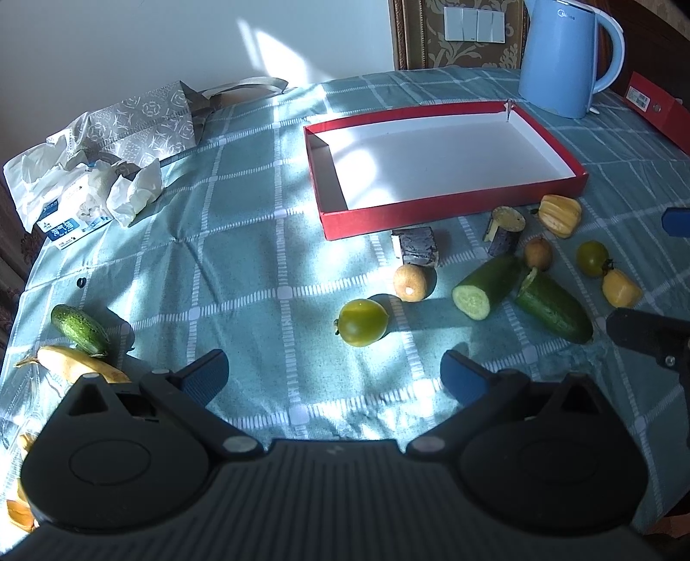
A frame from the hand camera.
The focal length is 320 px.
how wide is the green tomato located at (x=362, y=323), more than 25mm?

yes

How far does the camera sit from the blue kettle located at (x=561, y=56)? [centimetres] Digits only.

35.0

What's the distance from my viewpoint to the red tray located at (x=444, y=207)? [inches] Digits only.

11.1

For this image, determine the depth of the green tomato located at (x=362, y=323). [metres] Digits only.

0.221

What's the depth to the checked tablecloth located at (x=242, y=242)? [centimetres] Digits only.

31.6

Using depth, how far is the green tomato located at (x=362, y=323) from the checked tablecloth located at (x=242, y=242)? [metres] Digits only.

0.162

